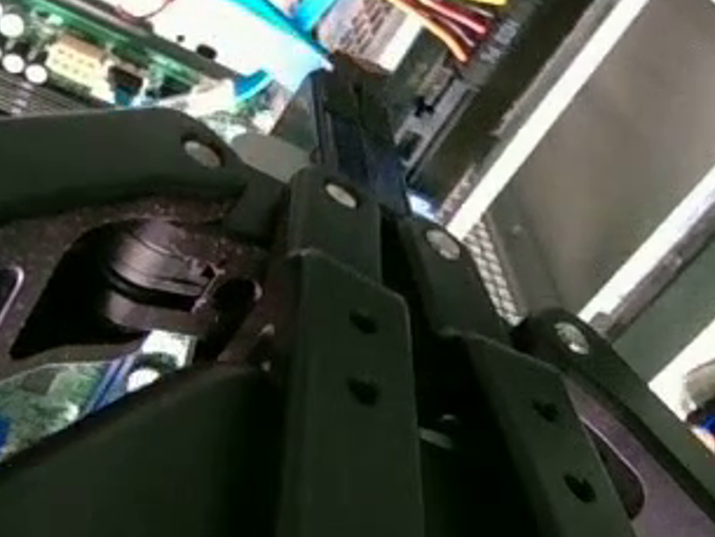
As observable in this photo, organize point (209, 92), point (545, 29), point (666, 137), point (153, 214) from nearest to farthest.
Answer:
point (153, 214) < point (545, 29) < point (666, 137) < point (209, 92)

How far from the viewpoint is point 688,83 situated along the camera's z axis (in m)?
0.280

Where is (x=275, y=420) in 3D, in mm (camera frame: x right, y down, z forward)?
(-7, 13, 82)

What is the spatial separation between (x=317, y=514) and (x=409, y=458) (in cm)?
1.4

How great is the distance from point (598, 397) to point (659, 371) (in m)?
0.148

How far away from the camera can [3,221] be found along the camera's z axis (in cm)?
8.5

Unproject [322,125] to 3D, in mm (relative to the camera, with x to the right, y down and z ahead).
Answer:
(-6, -23, 147)

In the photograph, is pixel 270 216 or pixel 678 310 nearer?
pixel 270 216

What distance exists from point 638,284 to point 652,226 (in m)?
0.035

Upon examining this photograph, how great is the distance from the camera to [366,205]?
131mm

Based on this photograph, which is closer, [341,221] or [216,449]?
[216,449]

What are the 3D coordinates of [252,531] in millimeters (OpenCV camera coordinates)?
(-8, 20, 74)

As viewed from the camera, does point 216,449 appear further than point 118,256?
No

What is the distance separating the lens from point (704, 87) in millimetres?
271

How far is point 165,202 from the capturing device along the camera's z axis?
107 millimetres

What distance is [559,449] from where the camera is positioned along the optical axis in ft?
0.308

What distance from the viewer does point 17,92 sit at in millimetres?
349

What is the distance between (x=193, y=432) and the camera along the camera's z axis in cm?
8.2

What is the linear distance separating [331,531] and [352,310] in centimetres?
3.1

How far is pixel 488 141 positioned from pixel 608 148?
0.305 feet

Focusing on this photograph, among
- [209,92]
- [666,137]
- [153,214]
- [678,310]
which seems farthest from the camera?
[209,92]

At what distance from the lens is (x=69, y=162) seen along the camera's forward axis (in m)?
0.097
